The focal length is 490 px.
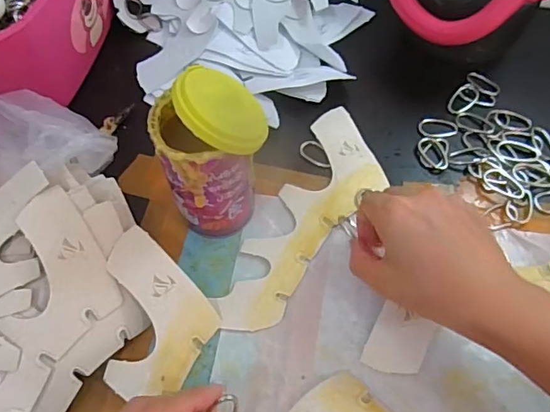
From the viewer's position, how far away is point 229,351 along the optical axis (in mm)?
360

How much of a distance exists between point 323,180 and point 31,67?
270 mm

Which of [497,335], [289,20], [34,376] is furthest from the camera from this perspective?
[289,20]

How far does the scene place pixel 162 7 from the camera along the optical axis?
1.669 ft

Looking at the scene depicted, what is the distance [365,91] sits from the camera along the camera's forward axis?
0.48 m

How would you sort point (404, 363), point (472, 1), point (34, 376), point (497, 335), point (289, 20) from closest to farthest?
point (497, 335) → point (34, 376) → point (404, 363) → point (472, 1) → point (289, 20)

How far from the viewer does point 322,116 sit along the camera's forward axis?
45.8 cm

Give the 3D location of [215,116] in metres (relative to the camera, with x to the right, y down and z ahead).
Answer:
(-0.035, -0.053, 0.285)

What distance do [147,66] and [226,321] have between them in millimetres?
268

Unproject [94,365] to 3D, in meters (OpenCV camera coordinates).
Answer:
(-0.127, 0.113, 0.340)

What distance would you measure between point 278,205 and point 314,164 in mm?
51

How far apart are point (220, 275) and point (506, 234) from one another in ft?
0.75

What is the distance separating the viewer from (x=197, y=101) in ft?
0.93

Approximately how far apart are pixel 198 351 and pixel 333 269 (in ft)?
0.39

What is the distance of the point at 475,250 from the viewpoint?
299mm

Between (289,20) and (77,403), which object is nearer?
(77,403)

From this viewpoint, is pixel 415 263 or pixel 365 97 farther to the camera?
pixel 365 97

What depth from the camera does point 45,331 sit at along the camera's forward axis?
32.5 centimetres

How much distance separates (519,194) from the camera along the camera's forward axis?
41.6 cm

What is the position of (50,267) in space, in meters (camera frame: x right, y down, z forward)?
(-0.153, 0.042, 0.325)

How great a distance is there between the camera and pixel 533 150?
437 mm

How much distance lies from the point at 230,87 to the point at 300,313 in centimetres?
17.5
